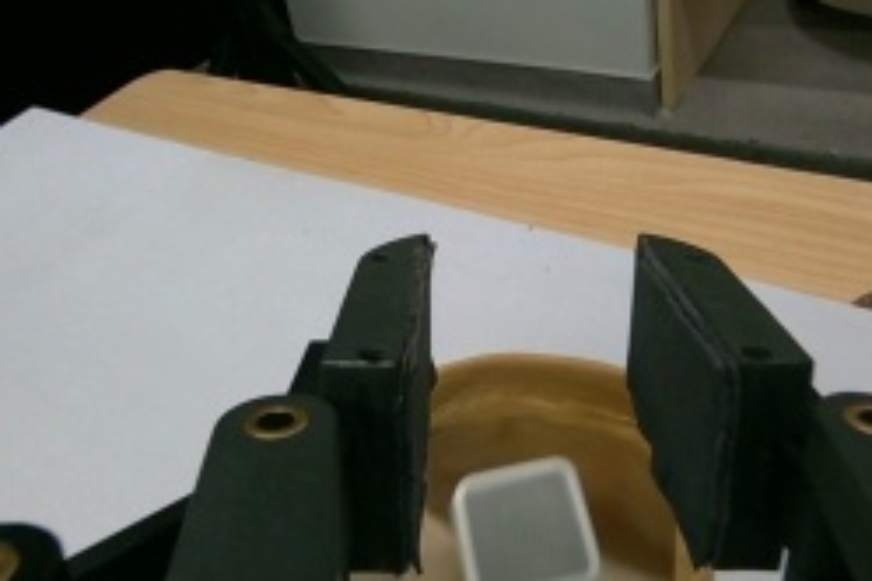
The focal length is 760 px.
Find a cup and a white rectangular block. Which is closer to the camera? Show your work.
Cup: at (551, 421), depth ≈ 17.2 cm
White rectangular block: at (527, 540), depth ≈ 9.7 cm
Comparison: 9.7 < 17.2
Answer: white rectangular block
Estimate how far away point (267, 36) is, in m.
1.45
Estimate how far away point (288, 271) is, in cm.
33.5
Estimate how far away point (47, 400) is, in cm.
30.3
